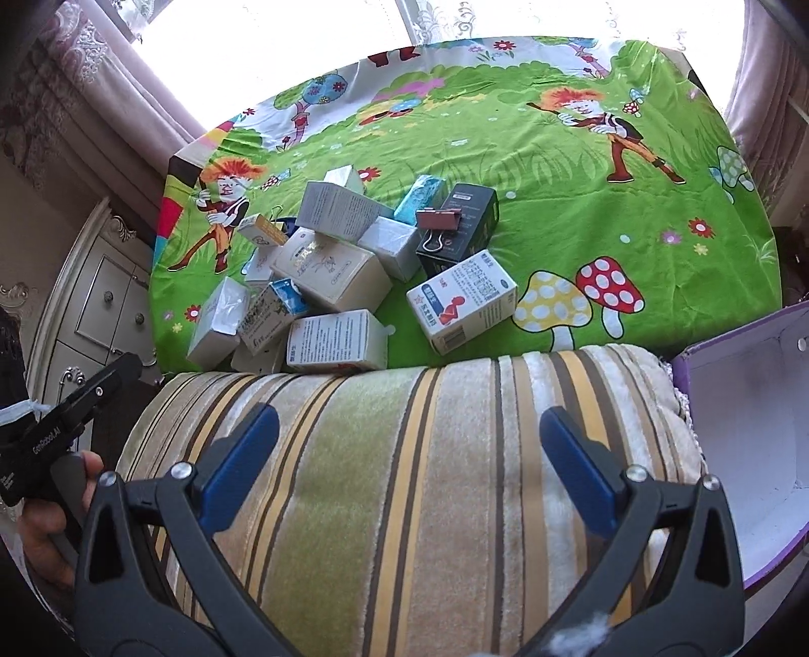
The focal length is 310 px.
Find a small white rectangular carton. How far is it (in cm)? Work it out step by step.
Location: (461, 302)
Opposite edges: (421, 325), (508, 275)
Size in pixels = sqrt((508 - 421)^2 + (325 - 275)^2) = 100 px
Physical size: about 6.8 cm
Distance = focal length * physical size / size in pixels = 310 * 6.8 / 100 = 21.1 cm
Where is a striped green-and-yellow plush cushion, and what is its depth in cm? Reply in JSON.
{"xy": [408, 516], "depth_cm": 10.9}
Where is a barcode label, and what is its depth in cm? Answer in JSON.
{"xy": [456, 336], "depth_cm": 21.4}
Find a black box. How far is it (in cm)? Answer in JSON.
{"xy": [479, 206], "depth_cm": 23.8}
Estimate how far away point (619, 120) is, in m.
0.300
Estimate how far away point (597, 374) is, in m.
0.147
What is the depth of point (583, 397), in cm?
13.5
